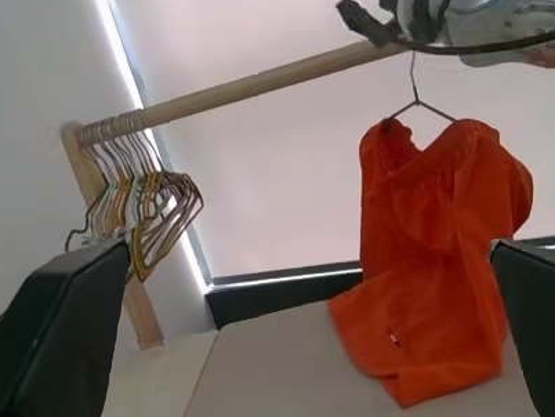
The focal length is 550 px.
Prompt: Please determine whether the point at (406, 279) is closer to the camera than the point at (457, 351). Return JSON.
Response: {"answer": false}

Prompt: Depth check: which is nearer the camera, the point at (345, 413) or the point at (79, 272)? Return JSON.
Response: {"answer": "point at (79, 272)"}

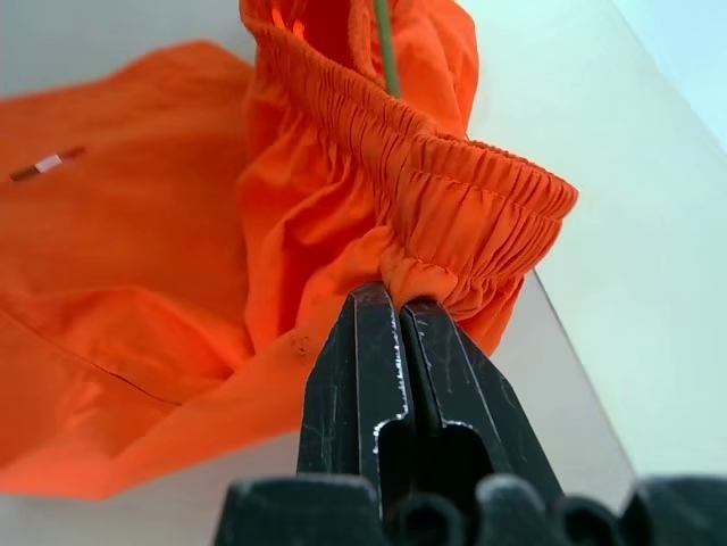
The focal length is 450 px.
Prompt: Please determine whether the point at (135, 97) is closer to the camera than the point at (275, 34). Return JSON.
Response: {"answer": false}

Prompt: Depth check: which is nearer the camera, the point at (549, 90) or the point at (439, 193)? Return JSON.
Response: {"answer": "point at (439, 193)"}

